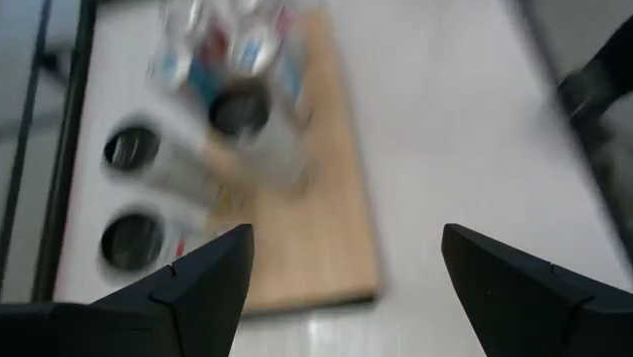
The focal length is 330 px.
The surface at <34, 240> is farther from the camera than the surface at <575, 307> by 428 mm.
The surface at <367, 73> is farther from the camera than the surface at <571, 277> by 435 mm.
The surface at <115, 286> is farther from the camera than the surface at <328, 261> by 89 mm.
